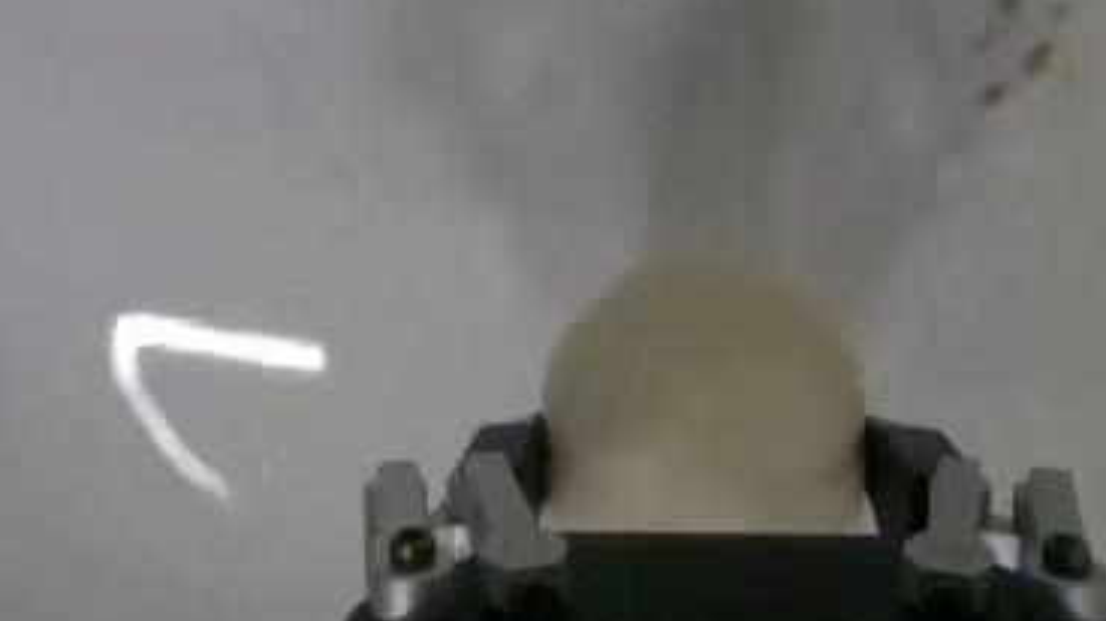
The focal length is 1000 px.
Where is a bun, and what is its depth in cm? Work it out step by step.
Pixel: (700, 393)
Endpoints: (543, 396), (863, 396)
Apparent size = 863 − 543 = 320 px
Real size ≈ 7.3 cm
Distance = focal length × real size / apparent size = 1000 × 7.3 / 320 = 22.8 cm
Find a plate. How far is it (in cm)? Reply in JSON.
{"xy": [137, 131], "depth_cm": 27.5}
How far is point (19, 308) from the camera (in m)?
0.27
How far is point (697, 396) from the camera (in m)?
0.22
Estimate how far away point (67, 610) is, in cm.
27.6
